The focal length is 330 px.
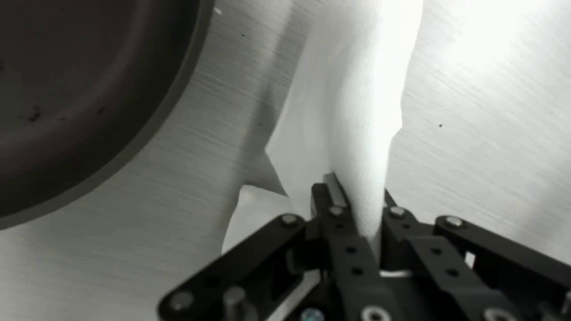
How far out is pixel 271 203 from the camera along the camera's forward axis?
0.820 feet

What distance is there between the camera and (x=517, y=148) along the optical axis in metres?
0.30

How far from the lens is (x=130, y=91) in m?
0.20

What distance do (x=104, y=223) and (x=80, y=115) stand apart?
86mm

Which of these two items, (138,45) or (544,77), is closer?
(138,45)

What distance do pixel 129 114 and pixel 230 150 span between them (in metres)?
0.07

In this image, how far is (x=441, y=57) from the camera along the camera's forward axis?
0.25m

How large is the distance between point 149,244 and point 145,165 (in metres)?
0.07

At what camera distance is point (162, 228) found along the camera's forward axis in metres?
0.26

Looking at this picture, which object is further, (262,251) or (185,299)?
(262,251)

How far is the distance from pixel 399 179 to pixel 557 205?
0.19 metres

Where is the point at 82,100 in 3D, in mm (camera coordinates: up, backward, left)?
(38, -202, 127)

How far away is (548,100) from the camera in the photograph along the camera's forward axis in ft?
0.95

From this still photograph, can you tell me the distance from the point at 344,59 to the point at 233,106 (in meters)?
0.11

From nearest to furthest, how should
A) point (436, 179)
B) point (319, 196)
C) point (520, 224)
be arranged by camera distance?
1. point (319, 196)
2. point (436, 179)
3. point (520, 224)

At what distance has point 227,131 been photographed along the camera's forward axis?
0.779 ft

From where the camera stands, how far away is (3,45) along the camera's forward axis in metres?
0.19

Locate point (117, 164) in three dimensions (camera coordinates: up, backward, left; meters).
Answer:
(-0.001, -0.183, 0.095)

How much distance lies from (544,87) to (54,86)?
37.3 centimetres

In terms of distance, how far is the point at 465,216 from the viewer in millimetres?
315

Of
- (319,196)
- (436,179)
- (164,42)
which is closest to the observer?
(319,196)

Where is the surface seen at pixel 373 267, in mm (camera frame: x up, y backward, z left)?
(-29, -91, -24)

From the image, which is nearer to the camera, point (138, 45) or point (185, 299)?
point (185, 299)
